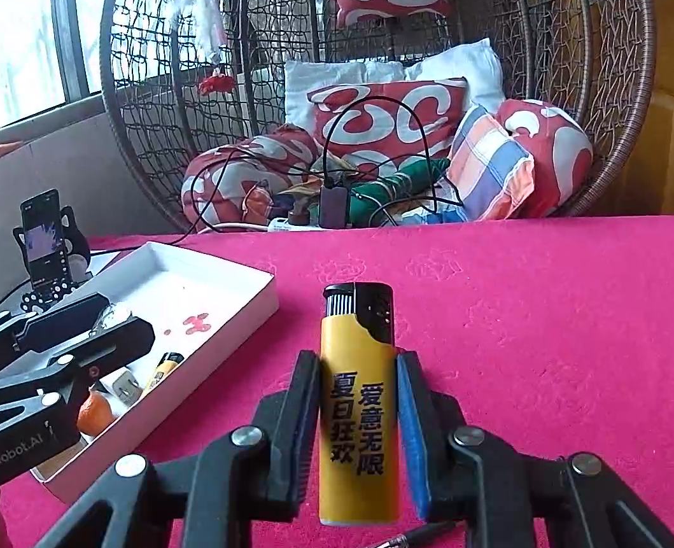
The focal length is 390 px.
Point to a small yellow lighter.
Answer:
[164, 367]

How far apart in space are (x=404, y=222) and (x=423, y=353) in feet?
1.035

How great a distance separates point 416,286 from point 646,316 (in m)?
0.245

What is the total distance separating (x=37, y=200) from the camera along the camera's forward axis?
0.464m

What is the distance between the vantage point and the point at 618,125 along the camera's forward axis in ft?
1.467

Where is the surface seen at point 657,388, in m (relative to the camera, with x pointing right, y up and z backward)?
(0.249, -0.094, -0.221)

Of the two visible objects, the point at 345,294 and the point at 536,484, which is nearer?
the point at 536,484

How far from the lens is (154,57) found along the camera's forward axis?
27.22 inches

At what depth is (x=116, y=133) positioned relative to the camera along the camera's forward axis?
1.981 feet

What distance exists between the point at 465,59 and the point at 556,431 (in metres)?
0.901

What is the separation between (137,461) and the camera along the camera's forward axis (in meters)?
0.066

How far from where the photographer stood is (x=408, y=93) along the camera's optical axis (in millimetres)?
852

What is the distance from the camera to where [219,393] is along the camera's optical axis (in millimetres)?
324

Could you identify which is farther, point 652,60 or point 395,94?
point 395,94

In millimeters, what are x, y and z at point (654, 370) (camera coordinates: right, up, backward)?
(258, -83, -236)

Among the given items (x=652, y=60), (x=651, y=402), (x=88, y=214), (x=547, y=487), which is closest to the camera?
(x=547, y=487)

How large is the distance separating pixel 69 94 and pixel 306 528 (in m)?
1.048

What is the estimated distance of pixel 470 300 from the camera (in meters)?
0.369
